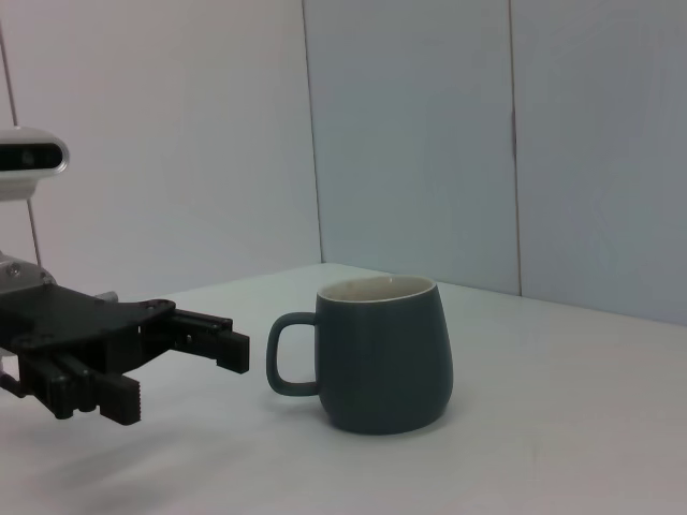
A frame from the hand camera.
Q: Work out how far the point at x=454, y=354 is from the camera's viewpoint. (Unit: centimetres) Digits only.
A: 55.1
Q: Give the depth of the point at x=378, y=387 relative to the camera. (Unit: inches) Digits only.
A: 16.1
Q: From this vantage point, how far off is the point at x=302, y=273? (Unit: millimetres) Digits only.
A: 946
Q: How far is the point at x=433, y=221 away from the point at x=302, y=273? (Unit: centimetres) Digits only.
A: 23.7
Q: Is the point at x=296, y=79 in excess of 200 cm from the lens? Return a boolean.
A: false
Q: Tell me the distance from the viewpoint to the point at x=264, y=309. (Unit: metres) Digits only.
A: 0.759
